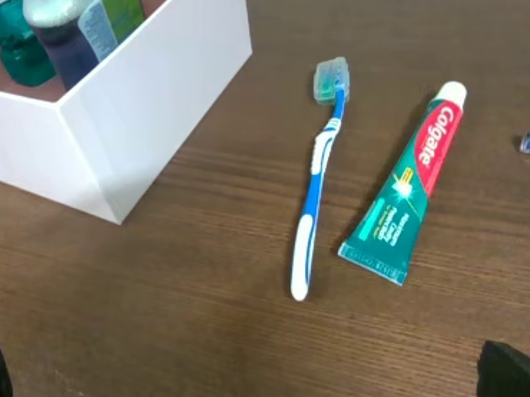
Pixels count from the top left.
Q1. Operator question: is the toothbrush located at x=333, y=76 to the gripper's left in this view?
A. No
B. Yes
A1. A

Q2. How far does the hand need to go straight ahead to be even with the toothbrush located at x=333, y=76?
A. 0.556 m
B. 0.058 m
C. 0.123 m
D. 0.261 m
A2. D

